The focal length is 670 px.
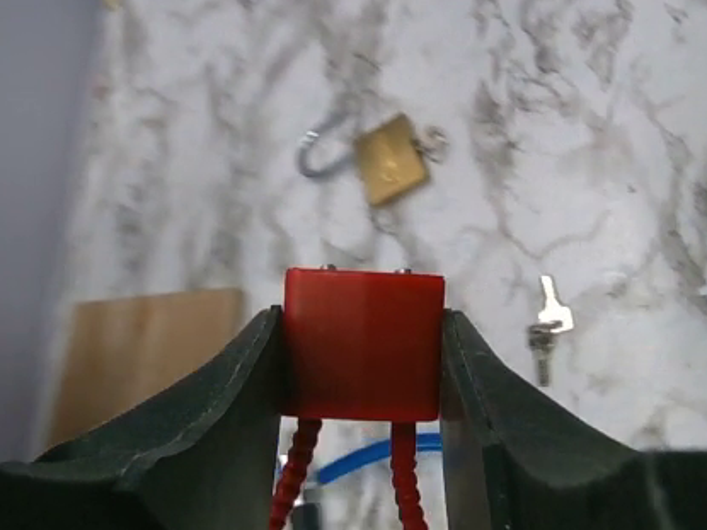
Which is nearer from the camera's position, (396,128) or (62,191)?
(396,128)

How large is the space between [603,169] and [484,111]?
110mm

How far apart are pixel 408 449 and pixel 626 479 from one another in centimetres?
11.4

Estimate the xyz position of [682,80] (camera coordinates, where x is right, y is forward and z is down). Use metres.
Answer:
(0.222, 0.433, -0.124)

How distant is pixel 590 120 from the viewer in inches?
18.19

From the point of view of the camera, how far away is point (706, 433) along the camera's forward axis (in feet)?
1.21

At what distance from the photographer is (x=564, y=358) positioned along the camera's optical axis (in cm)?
42.5

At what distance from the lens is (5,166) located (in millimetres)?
738

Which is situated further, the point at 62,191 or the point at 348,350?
the point at 62,191

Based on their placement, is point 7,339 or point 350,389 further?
point 7,339

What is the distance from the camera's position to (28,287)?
2.422 ft

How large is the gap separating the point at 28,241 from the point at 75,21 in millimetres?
299

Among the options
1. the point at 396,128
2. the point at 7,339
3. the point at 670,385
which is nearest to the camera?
the point at 670,385

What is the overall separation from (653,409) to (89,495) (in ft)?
1.30

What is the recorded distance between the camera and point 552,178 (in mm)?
465

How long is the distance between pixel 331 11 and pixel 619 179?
344 millimetres

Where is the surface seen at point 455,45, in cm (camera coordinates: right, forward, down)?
(8.6, 54.7, -18.3)

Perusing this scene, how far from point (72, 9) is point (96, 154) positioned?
0.689 ft

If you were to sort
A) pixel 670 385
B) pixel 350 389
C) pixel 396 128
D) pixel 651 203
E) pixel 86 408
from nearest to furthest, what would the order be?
pixel 350 389 → pixel 670 385 → pixel 651 203 → pixel 396 128 → pixel 86 408

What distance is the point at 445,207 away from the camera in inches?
19.97

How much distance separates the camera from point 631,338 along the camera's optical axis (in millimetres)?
406

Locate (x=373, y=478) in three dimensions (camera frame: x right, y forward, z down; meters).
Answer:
(0.015, 0.476, 0.150)

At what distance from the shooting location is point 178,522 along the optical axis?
7.2 cm
